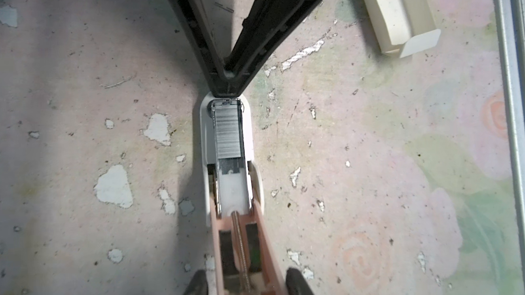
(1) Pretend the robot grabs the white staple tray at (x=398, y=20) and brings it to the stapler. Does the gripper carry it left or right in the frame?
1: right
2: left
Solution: 2
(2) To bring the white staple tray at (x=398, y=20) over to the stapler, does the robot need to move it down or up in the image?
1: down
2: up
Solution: 1
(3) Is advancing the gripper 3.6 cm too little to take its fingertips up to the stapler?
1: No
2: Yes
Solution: 2
